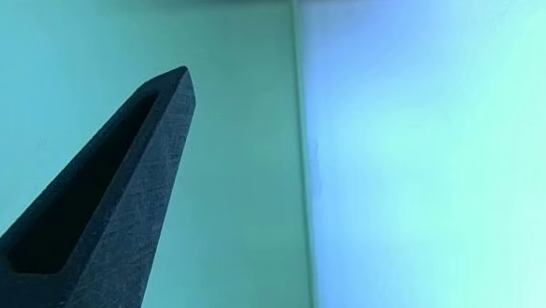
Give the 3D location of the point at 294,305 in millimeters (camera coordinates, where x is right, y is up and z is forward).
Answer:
(14, -89, 366)

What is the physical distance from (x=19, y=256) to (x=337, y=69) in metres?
0.289

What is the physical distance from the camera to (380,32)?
1.144ft

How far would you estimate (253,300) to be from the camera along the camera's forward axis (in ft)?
1.220

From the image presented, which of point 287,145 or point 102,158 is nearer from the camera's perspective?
point 102,158

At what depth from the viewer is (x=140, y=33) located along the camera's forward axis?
382 mm

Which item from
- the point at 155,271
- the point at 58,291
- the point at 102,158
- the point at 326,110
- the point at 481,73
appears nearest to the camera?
the point at 58,291

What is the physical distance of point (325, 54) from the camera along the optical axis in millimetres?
357

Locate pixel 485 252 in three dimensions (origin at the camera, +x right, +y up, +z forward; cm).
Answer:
(12.3, -5.7, 34.0)

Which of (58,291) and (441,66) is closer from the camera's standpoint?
(58,291)

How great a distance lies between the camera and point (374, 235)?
1.164ft

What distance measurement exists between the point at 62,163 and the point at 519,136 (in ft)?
0.905

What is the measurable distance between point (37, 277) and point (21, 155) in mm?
348

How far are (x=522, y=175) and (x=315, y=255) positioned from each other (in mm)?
129

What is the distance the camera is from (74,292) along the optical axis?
7.6 centimetres

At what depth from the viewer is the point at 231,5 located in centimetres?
36.8

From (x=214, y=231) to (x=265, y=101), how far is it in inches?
3.28

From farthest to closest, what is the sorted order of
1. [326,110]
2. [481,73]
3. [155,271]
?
[155,271] > [326,110] > [481,73]

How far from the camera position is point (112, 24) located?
38.5 cm

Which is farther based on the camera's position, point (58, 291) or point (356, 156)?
point (356, 156)

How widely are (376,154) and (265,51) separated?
0.090 m

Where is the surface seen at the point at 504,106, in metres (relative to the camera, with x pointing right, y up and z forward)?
(0.133, 0.027, 0.334)

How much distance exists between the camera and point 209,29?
1.218 ft
